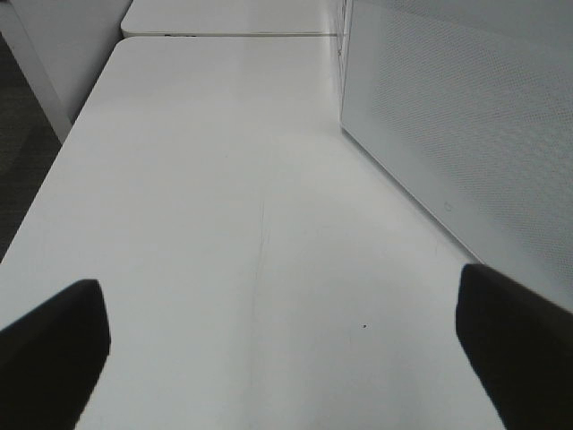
Please tell me the depth of the spot at (208, 282) as seen from the camera.
A: 61.2cm
B: 92.2cm
C: 26.9cm
D: 40.6cm

D

Please tell me the depth of the spot at (402, 129) as seen from the camera.
A: 66.2cm
B: 102.0cm
C: 43.0cm

C

Please tell me the depth of the spot at (297, 369) as seen from the camera.
A: 17.3cm
B: 35.1cm

B

Please tell me the depth of the spot at (68, 121) as seen from the camera.
A: 82.7cm
B: 58.9cm

B

Please tell me the depth of the spot at (571, 301) as seen from the camera.
A: 10.7cm
B: 22.5cm
C: 15.5cm
D: 32.5cm

D

Please tell me the depth of the spot at (386, 323) as seen from the camera.
A: 60.7cm
B: 98.5cm
C: 159.7cm
D: 37.5cm

D

What's the camera depth reading for the spot at (537, 21)?
A: 26.9cm
B: 13.8cm

A

